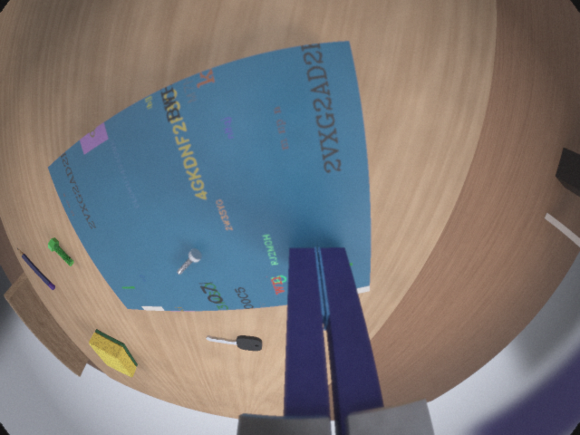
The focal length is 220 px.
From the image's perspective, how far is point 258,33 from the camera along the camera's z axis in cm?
7.7

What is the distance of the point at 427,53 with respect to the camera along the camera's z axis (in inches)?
3.04

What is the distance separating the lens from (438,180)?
0.112 metres

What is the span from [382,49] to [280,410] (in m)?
0.564

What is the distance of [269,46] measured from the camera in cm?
8.1

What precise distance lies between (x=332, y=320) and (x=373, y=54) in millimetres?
119

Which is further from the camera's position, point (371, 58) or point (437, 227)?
point (437, 227)

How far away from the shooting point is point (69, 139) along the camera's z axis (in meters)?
0.094

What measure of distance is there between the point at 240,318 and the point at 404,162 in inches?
6.60

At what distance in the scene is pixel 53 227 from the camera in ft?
0.426

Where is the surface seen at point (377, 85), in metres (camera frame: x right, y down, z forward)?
(0.043, -0.065, 0.089)

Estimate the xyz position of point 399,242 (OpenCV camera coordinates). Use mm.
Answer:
(72, 16, 133)

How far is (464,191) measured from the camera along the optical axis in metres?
0.754

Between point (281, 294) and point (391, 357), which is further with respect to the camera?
point (391, 357)

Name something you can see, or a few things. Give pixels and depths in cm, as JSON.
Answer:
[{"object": "key", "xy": [241, 342], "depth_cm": 18.3}, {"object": "bolt", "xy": [194, 256], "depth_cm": 10.7}, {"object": "sponge", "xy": [114, 352], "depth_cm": 20.3}, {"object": "book", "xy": [225, 182], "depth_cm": 9.5}]

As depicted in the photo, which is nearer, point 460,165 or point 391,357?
point 460,165

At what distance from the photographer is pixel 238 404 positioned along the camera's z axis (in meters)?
0.331

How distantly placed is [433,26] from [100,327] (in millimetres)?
470
